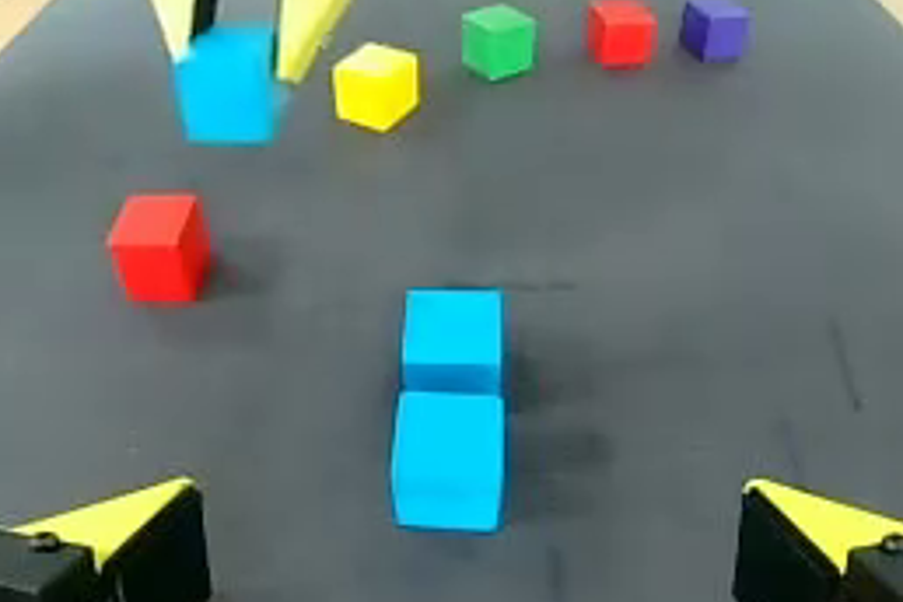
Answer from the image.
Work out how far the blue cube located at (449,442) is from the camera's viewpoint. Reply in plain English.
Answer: Maybe 19.7 centimetres.
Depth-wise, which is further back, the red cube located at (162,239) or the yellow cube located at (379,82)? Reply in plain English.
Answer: The yellow cube lies farther out.
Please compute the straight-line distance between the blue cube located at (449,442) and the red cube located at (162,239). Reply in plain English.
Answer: 13.6 centimetres or so.
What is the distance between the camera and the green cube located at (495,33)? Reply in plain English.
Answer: 38.9 centimetres.
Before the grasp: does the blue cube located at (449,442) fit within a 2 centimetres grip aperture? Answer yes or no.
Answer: no
